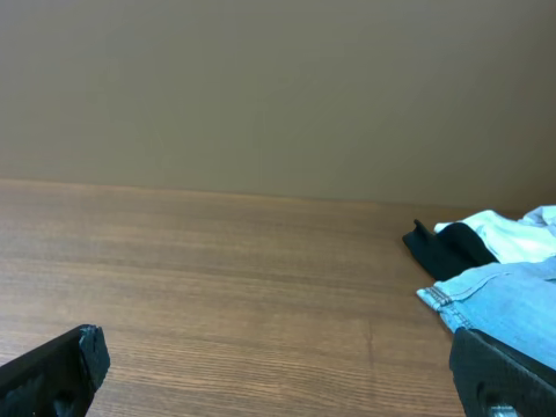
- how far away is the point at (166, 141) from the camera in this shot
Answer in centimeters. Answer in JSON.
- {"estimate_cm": 61}
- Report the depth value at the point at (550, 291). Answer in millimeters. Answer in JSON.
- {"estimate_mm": 366}
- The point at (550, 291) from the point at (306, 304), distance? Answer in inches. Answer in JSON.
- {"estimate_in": 10}
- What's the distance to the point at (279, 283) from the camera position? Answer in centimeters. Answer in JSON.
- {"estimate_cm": 43}
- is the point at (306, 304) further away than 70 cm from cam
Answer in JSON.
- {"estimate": false}
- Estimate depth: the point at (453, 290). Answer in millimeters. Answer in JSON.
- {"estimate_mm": 402}
